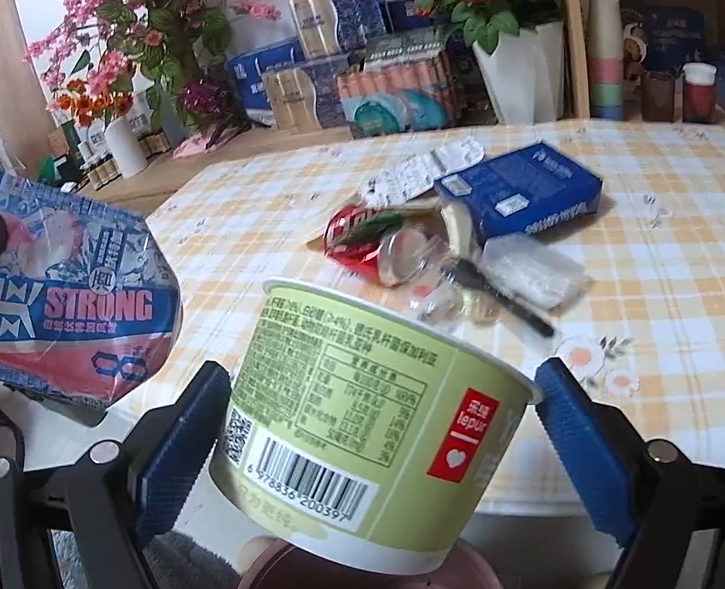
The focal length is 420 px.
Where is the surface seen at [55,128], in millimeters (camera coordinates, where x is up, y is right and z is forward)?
(766, -1536, 1563)

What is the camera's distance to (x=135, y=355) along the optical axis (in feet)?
0.471

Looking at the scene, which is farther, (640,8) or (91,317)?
(640,8)

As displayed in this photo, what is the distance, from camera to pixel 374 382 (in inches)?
3.21

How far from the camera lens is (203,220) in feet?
2.113

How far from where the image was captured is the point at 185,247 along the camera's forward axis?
58.5cm

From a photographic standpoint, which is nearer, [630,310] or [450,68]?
[630,310]

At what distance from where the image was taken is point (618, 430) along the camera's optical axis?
0.253 ft

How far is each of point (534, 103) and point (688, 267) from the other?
445mm

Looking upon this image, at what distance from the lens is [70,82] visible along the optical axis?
3.277 ft

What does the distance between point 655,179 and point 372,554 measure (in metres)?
0.533

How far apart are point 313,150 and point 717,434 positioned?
0.750 m

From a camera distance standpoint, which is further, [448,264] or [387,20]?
[387,20]

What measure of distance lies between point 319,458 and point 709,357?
0.307m

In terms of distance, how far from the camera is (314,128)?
961 mm

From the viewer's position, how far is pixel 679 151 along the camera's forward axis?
1.487 feet

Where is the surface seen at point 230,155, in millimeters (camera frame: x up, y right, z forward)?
(348, -342, 1007)

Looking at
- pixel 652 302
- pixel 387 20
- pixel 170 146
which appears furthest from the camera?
pixel 170 146

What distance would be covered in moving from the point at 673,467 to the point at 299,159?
2.479ft

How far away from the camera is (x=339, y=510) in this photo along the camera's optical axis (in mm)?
79

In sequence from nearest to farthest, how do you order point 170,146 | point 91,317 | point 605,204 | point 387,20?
1. point 91,317
2. point 605,204
3. point 387,20
4. point 170,146

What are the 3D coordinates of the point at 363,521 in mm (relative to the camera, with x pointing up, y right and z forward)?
(-47, 0, 79)

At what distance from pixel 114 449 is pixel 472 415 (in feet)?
0.246
